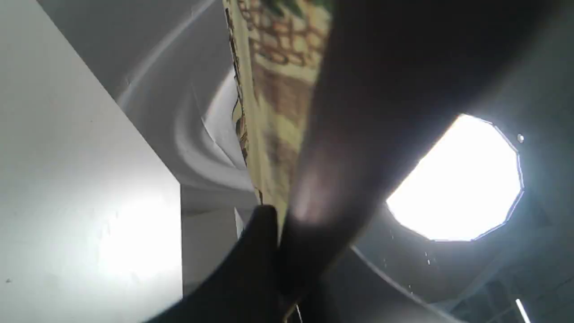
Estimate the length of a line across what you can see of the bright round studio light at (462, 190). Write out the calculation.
True span ≈ 95.4 cm
Edge pixels: (423, 235), (507, 140)
Span in pixels = sqrt((507 - 423)^2 + (235 - 140)^2) = 127 px
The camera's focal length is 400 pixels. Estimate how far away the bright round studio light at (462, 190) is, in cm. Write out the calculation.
Distance = focal length * true span / span in pixels = 400 * 95.4 / 127 = 300.5 cm
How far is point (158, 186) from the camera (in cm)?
73.7
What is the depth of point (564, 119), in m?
3.28
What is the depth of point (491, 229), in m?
2.75
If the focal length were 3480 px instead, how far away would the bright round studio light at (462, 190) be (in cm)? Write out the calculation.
Distance = focal length * true span / span in pixels = 3480 * 95.4 / 127 = 2614.1 cm
